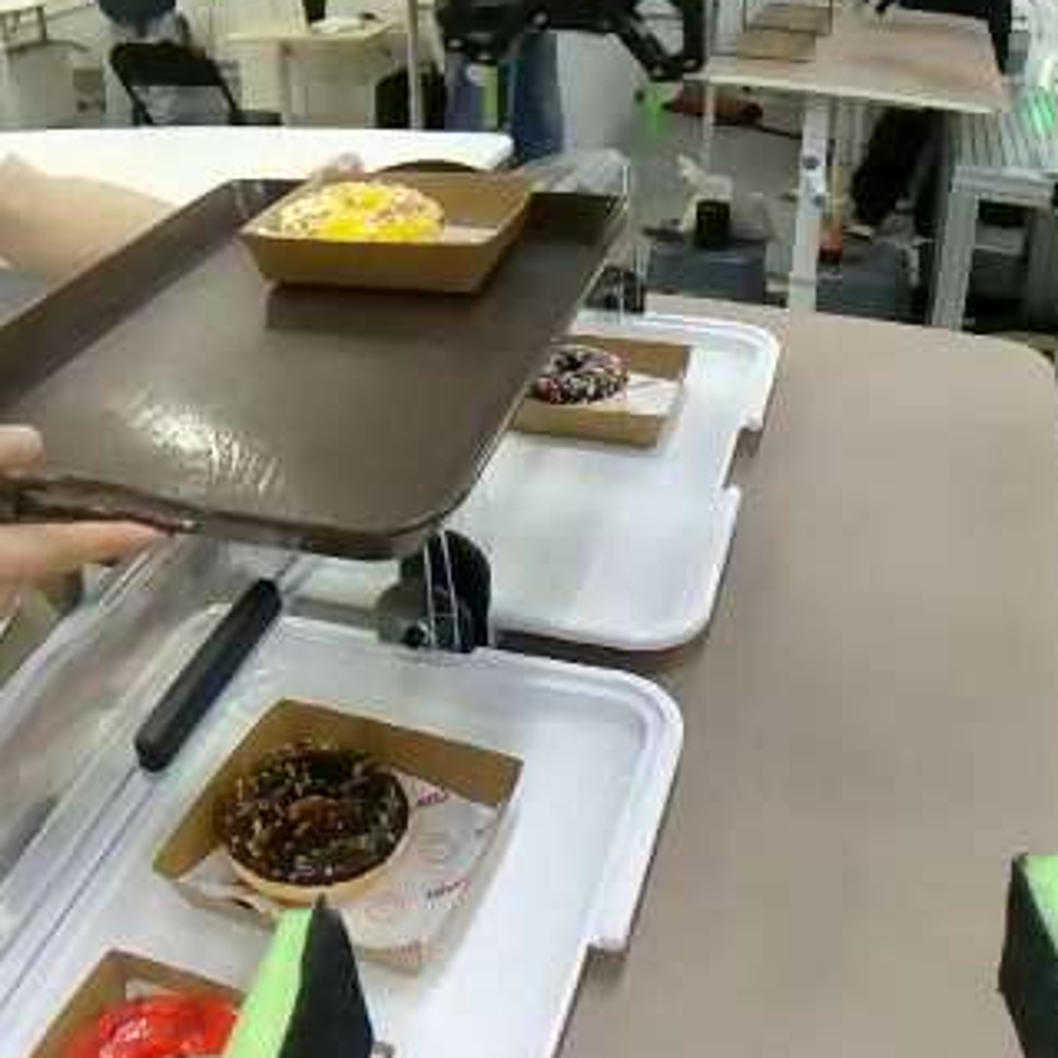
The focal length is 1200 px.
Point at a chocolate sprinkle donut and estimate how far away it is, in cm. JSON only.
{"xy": [316, 817], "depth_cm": 55.7}
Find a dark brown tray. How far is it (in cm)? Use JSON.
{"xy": [197, 396], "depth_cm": 58.6}
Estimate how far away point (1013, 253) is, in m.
3.353
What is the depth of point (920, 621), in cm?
74.2
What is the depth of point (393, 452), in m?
0.538
